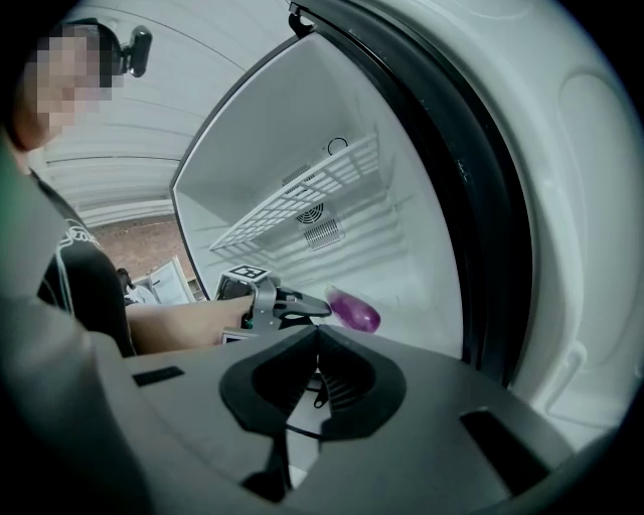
> farther from camera: the surface at <200, 142> or the surface at <253, 192>? Use a full sentence.
Of the pair the surface at <200, 142> and the surface at <253, 192>, the one farther out is the surface at <253, 192>.
> How far is the surface at <200, 142> from the surface at <312, 216> (meters)? No need to be exact. Use a full sentence.
The Euclidean distance from the surface at <200, 142> to the surface at <312, 216> measures 0.27 metres.
> What depth does the camera see the surface at <238, 190> at (meters)? No need to be exact. Use a full sentence.
Looking through the camera, the surface at <238, 190> is about 0.36 metres away.
> From where this photo was taken, how far away is the surface at <312, 216> (meters)? No need to be exact. Use a full sentence.
The range from the camera to the surface at <312, 216> is 0.36 metres.
